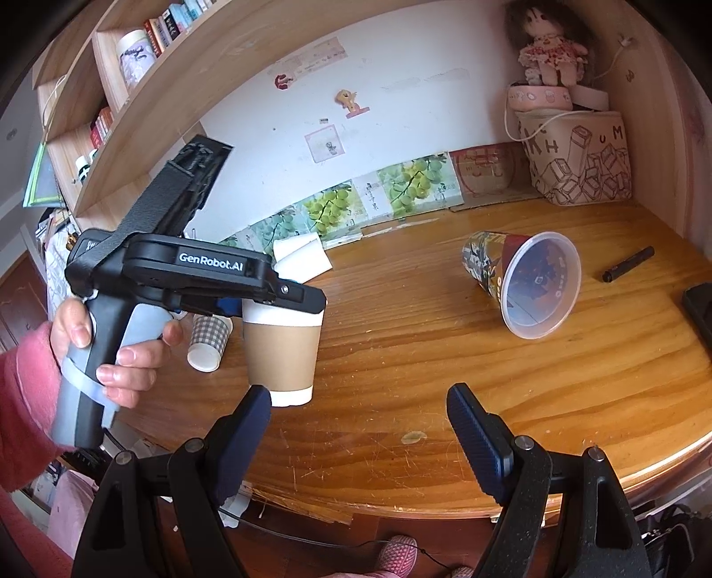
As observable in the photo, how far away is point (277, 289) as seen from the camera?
160mm

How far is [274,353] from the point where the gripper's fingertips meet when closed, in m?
0.09

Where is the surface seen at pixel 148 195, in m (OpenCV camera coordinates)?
(-0.115, -0.064, 0.106)

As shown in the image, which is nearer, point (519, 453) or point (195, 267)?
point (519, 453)

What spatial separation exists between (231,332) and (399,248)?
0.32 meters

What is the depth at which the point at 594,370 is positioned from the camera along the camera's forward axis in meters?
0.15

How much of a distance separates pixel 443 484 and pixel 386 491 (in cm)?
4.0

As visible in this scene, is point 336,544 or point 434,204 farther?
point 336,544

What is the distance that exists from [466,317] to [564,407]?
0.437 feet

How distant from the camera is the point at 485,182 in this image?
0.47 meters

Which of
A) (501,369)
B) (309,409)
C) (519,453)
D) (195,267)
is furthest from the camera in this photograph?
(309,409)

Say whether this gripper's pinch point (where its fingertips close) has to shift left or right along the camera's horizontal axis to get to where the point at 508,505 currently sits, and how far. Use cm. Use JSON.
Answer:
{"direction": "right", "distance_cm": 3.5}

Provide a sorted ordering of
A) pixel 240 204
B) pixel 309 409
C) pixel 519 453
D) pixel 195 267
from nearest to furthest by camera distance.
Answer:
pixel 519 453 < pixel 195 267 < pixel 309 409 < pixel 240 204

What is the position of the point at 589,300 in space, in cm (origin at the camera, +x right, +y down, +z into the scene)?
(22.3, -1.3, 19.9)

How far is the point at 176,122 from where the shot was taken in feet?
1.40

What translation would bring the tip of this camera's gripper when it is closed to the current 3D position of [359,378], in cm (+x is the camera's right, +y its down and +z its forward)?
(-0.2, 2.4, 12.6)

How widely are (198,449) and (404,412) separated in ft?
0.55

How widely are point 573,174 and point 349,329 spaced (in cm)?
42.4

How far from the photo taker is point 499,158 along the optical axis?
43.2 centimetres

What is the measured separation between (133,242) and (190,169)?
0.06 meters

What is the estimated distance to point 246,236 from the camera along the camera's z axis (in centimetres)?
68.2

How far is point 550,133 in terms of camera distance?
27.2 cm

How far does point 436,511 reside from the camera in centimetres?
13.8

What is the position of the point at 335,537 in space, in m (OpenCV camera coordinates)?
(-0.086, 0.750, 0.698)

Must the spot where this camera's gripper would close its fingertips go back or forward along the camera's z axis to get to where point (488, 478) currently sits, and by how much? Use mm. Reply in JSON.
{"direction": "back", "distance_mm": 61}

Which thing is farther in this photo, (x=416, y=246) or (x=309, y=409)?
(x=416, y=246)

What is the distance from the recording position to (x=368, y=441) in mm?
200
